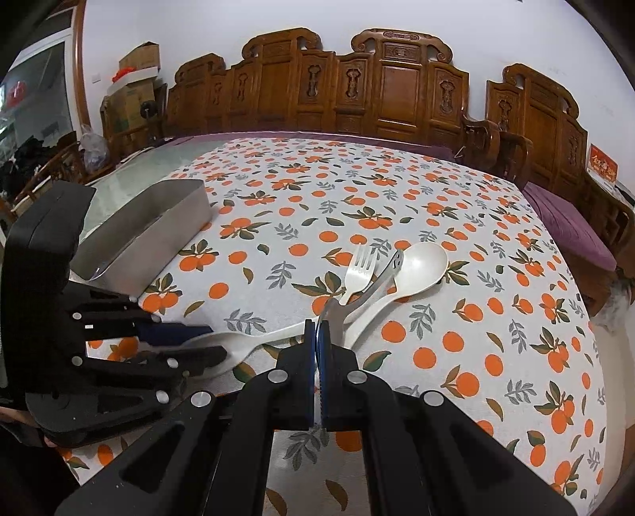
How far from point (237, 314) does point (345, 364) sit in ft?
0.46

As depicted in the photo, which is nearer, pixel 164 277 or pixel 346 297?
pixel 346 297

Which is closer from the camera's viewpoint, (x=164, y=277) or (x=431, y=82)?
(x=164, y=277)

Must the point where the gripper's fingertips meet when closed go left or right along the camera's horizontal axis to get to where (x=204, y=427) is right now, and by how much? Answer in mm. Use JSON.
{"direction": "left", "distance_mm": 33}

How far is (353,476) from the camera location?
108 mm

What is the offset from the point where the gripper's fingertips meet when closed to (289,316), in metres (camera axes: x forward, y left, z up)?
(0.072, 0.023, -0.004)

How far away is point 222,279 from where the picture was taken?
0.23 m

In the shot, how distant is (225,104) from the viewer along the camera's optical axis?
1.27 metres

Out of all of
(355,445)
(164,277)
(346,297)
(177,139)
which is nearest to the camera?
(355,445)

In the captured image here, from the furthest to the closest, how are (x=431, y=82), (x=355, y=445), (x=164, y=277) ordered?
(x=431, y=82)
(x=164, y=277)
(x=355, y=445)

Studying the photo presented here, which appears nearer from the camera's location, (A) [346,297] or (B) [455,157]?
(A) [346,297]

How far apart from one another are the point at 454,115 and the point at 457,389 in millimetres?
1245

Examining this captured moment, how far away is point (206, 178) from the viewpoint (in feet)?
1.45

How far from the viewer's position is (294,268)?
9.59 inches

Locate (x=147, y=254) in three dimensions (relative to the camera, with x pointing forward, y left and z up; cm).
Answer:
(21.8, 18.1, 1.5)

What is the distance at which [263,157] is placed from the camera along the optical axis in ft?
1.67

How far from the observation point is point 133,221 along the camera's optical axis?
290 mm

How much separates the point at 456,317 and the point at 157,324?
0.805 feet

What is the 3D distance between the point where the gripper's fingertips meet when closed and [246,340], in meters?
0.08

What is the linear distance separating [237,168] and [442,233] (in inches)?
16.24

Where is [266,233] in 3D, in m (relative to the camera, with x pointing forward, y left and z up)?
(0.290, 0.060, 0.042)

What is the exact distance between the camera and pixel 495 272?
0.765 ft

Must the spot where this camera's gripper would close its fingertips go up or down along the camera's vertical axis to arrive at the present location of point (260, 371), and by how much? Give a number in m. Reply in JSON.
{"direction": "down", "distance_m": 0.039}

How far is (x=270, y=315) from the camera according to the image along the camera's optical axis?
0.662 ft

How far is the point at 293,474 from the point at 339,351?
0.10 metres

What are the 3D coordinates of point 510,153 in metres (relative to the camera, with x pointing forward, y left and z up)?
(0.558, -0.652, 0.385)

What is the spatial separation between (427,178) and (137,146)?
6.461ft
